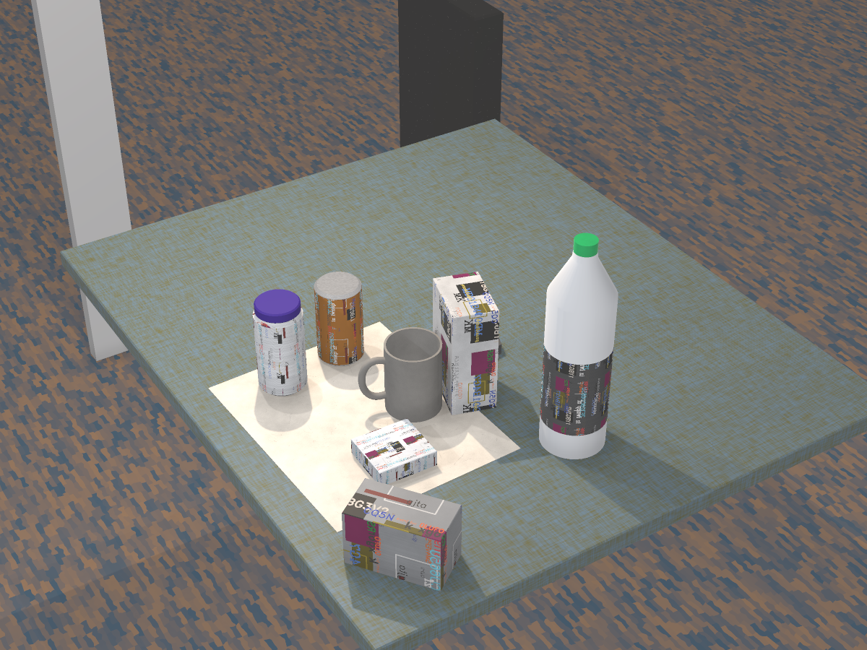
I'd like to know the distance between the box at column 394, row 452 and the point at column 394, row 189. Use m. 0.70 m.
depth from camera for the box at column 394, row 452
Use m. 1.89 m.
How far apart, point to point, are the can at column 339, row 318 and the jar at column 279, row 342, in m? 0.10 m.
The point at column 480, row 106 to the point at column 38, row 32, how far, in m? 0.94 m.
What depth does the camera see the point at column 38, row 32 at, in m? 3.10 m.
